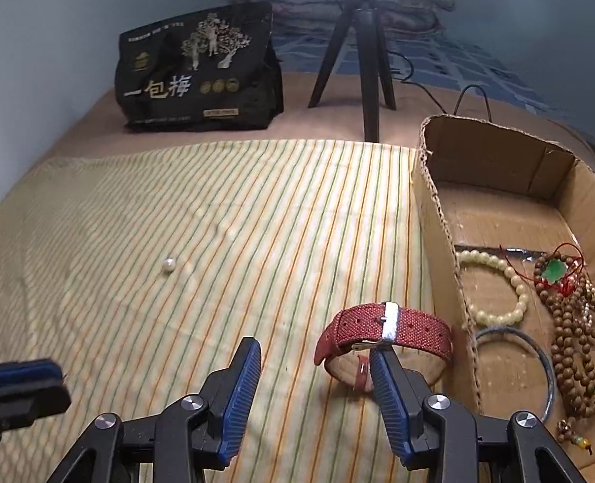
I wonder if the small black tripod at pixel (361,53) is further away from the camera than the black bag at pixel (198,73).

no

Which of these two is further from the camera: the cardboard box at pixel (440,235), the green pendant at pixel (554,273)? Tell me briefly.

The green pendant, it's more distant.

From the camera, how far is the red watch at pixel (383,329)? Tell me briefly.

It's about 103 mm away.

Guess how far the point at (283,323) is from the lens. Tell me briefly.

Roughly 167 mm from the viewpoint.

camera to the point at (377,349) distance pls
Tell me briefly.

Around 101 mm.

